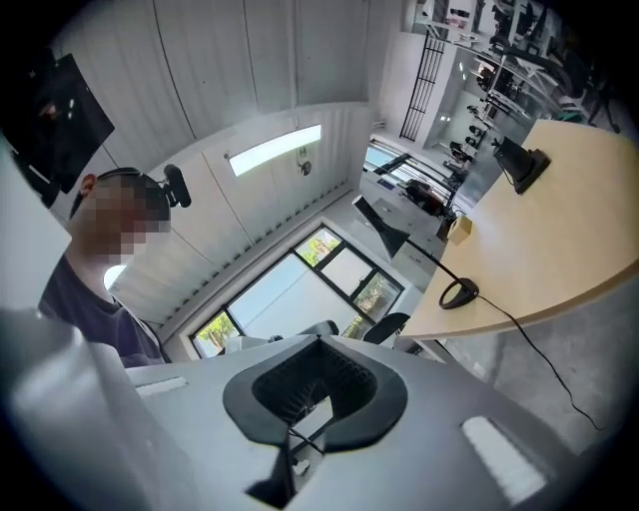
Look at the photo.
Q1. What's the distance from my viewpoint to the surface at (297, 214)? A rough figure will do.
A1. 290 cm

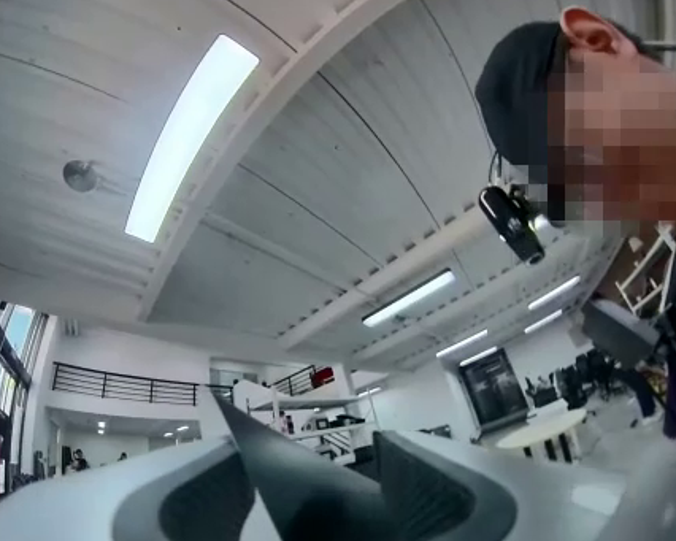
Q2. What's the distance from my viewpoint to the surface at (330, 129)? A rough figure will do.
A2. 145 cm

